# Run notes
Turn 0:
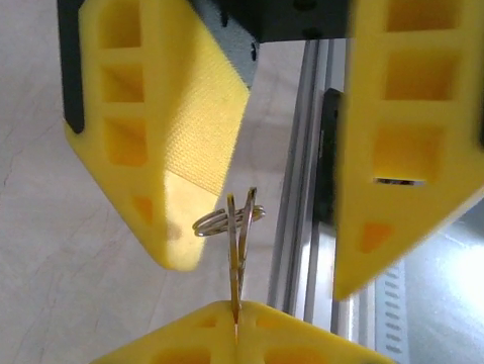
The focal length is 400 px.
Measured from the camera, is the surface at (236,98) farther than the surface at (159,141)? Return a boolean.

true

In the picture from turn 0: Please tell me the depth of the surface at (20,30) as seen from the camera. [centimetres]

38.6 centimetres.

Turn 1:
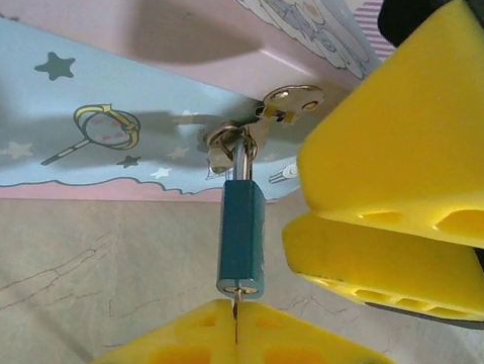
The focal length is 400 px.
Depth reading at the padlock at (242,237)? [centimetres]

The padlock at (242,237) sits about 9.1 centimetres away.

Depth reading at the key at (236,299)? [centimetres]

9.1 centimetres, roughly.

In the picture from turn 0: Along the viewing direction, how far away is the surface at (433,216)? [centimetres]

The surface at (433,216) sits about 6.3 centimetres away.

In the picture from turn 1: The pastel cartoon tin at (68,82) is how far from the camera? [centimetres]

I'd estimate 7.4 centimetres.

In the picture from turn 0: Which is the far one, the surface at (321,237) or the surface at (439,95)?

The surface at (321,237) is farther.

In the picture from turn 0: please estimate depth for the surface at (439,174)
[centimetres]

Depth: 6.3 centimetres.

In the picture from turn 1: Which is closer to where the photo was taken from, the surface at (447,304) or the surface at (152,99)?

That's the surface at (152,99).

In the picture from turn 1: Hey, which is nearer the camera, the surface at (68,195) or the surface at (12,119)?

The surface at (12,119) is nearer the lens.

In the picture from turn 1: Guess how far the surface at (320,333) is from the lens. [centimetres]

7.4 centimetres from the camera.

